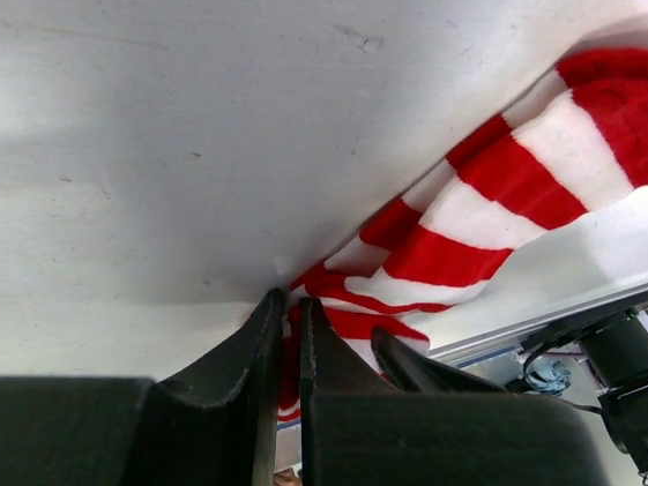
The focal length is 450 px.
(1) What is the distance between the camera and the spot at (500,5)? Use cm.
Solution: 7.9
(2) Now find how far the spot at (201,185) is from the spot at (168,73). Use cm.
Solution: 2.7
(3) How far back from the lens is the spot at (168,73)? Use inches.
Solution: 2.6
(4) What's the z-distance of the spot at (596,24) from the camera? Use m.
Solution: 0.093
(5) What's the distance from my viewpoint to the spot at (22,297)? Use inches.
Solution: 3.9
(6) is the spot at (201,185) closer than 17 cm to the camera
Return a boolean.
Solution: True
